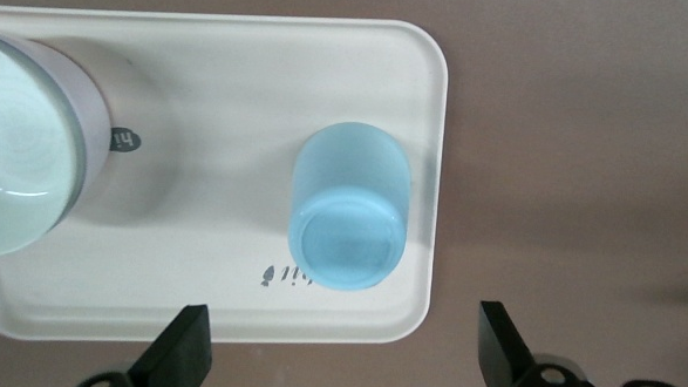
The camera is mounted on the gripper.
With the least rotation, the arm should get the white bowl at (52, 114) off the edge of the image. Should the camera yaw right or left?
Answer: right
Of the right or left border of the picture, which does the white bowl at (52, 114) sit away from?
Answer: right
